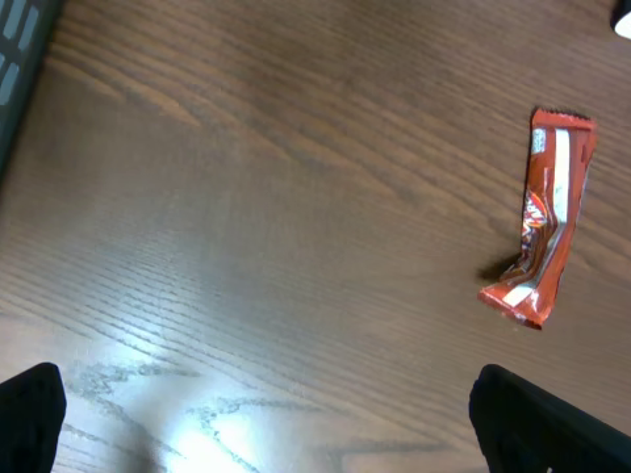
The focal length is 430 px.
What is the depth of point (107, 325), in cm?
33.1
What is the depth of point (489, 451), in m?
0.088
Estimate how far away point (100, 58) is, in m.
0.314
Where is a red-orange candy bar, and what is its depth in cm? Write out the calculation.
Position in the image: (521, 296)
Endpoints: (510, 319), (572, 115)
Apparent size = √((572 - 510)² + (319 - 115)²) = 213 px
Real size ≈ 17.3 cm
Distance = focal length · real size / apparent size = 430 · 17.3 / 213 = 34.9 cm
